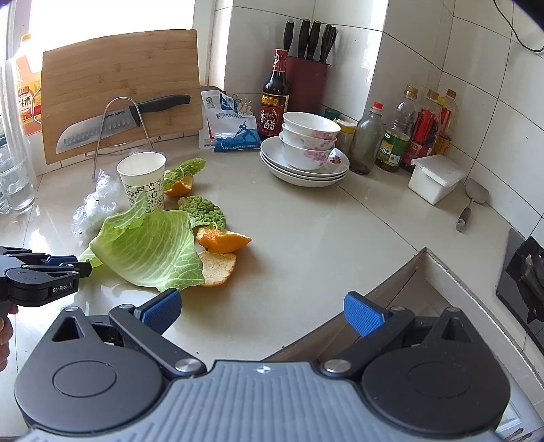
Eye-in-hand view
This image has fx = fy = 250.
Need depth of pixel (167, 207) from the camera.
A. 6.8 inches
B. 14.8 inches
B.
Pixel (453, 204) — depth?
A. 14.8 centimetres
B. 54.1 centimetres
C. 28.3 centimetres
B.
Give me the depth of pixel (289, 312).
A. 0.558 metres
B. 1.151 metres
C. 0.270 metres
C.
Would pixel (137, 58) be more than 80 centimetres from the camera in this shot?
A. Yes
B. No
B.
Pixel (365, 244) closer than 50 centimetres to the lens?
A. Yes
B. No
A.
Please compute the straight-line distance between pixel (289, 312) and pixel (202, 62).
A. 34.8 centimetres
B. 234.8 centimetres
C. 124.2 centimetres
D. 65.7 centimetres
D.
